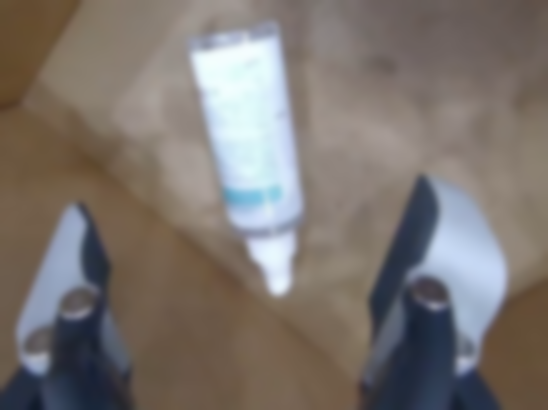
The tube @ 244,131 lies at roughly 164 mm from the camera.
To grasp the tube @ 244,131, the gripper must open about 38 mm.
